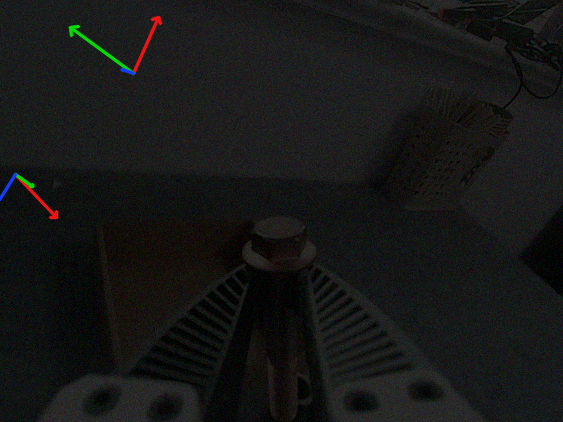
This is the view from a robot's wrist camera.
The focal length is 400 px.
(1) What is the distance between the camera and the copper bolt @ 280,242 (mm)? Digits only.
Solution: 118
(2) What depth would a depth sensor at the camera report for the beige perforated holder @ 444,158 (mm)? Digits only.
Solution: 632
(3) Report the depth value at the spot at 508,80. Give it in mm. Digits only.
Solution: 681
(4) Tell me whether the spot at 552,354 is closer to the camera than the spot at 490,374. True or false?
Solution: False
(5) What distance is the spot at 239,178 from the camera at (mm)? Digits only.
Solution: 561
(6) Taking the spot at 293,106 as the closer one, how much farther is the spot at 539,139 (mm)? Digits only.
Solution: 306
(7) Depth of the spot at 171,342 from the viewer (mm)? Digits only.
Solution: 94
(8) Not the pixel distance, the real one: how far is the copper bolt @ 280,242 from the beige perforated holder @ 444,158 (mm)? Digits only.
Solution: 582
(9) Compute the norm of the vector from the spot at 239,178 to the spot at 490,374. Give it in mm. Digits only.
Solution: 381
